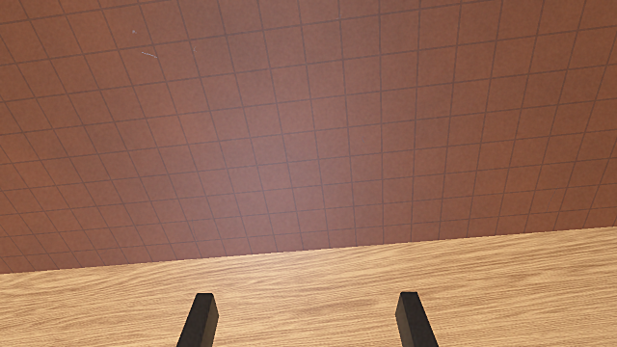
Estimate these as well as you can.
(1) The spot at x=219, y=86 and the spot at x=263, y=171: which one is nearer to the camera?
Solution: The spot at x=219, y=86.
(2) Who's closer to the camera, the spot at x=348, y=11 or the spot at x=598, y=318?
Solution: The spot at x=348, y=11.
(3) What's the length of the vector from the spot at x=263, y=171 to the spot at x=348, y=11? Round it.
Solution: 0.10 m.
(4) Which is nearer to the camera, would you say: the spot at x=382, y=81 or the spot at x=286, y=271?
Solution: The spot at x=382, y=81.
